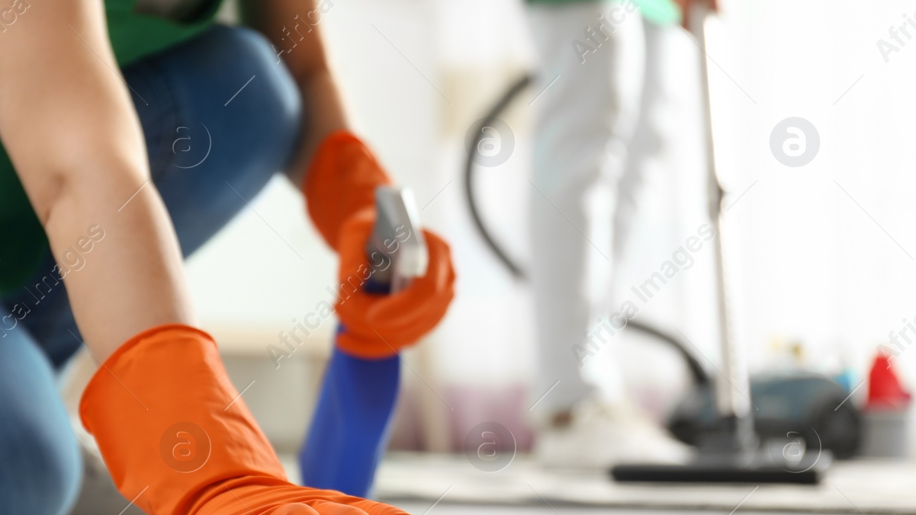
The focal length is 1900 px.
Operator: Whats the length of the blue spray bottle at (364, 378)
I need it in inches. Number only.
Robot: 8.8
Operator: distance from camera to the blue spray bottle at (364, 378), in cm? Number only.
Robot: 138.5
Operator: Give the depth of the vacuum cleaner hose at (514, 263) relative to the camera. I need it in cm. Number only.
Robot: 307.9
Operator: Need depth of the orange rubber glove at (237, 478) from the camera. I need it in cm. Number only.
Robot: 106.6
